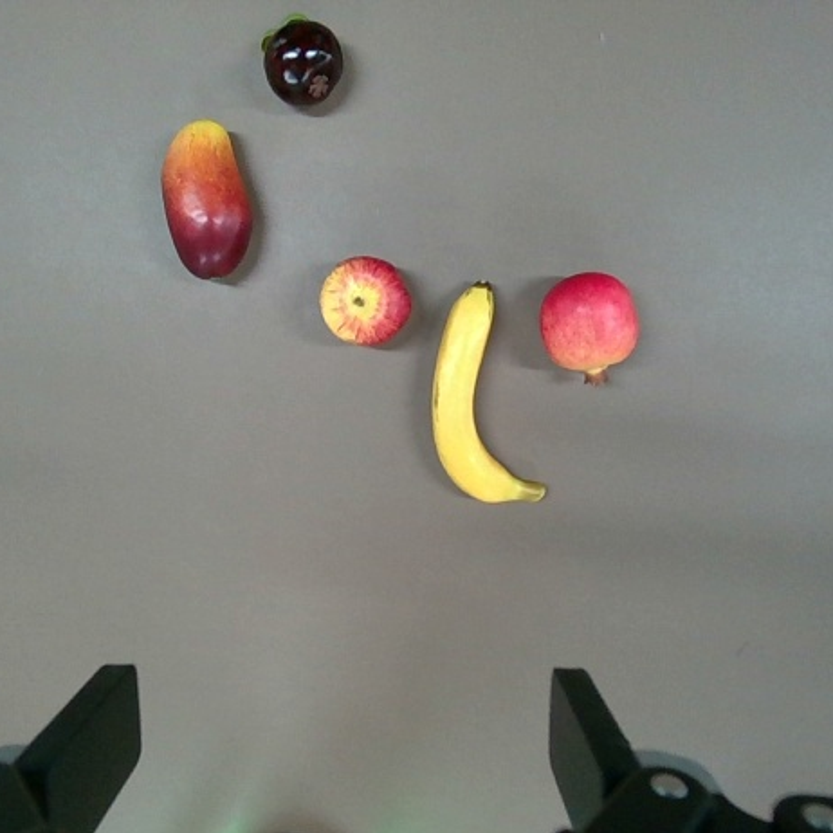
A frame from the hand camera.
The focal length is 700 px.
- gap fingertips the banana (cm): 43.4
